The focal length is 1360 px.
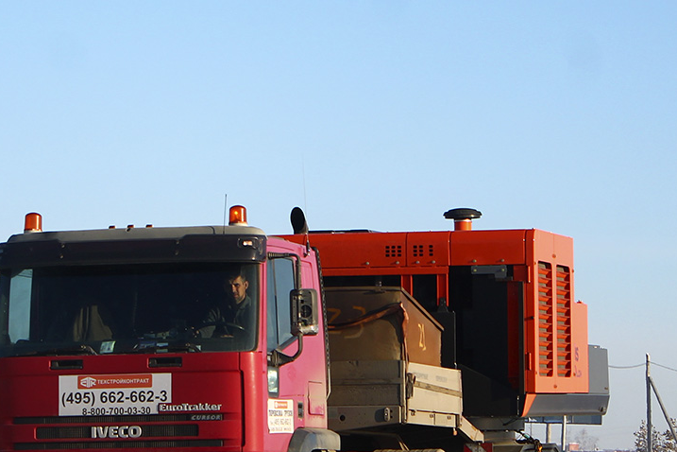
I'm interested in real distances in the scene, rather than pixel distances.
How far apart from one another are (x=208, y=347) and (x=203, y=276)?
1.93 feet

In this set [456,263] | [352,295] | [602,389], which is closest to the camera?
[352,295]

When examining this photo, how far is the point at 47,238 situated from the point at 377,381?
11.2 feet

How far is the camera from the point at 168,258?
10.5 metres

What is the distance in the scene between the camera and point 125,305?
10.5m

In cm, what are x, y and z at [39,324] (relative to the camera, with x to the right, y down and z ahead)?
(-232, 77, 1058)

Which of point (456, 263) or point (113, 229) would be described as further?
point (456, 263)

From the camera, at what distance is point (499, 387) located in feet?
49.9

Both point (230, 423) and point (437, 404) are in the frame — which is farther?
point (437, 404)

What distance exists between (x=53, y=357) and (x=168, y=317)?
36.4 inches

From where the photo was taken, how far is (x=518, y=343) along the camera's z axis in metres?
15.1

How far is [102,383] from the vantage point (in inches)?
405

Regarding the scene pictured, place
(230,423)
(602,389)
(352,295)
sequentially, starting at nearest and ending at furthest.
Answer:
(230,423) → (352,295) → (602,389)

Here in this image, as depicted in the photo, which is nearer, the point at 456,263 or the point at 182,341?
the point at 182,341

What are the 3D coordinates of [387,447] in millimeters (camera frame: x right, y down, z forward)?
(476, 2149, 13161)

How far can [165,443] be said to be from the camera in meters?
10.2

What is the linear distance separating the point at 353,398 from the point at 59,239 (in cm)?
326

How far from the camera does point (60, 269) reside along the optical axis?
10705 millimetres

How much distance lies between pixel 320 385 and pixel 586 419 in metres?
7.07

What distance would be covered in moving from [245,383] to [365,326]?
273cm

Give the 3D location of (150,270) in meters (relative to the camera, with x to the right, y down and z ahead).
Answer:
(-1.45, 0.35, 10.56)

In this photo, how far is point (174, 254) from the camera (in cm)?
1049

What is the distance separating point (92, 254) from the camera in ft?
34.9
